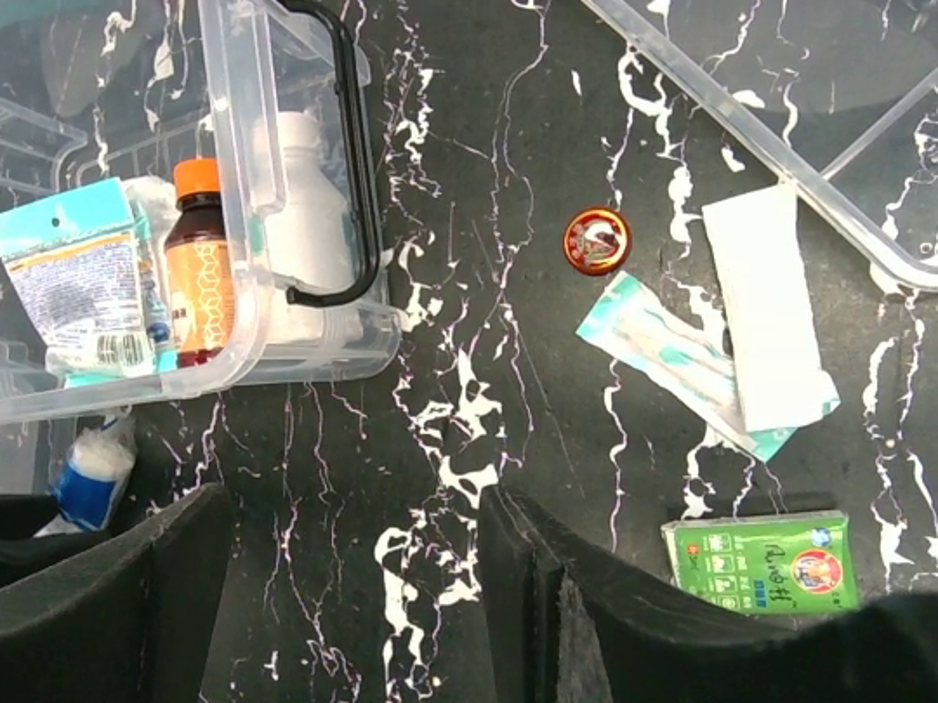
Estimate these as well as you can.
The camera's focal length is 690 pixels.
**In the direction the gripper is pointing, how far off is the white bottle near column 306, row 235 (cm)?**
15.5 cm.

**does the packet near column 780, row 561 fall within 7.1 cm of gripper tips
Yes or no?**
No.

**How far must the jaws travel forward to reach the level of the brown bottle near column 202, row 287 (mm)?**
159 mm.

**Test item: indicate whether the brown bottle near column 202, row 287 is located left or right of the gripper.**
Left.

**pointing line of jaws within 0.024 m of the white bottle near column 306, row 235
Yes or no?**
No.

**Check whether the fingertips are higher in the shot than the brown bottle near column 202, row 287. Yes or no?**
No.

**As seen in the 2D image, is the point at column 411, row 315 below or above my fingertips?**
Above.

